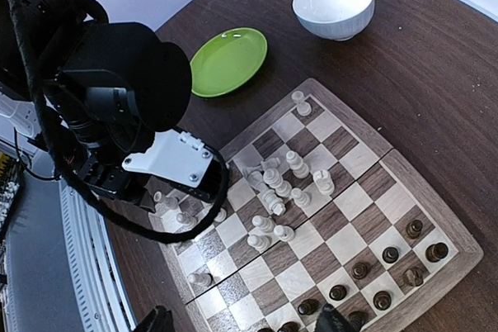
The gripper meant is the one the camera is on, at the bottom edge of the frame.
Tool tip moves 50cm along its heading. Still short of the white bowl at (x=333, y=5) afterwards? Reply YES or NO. NO
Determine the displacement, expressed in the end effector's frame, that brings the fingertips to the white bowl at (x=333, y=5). It's 14.3cm right, 17.2cm up and 37.2cm forward.
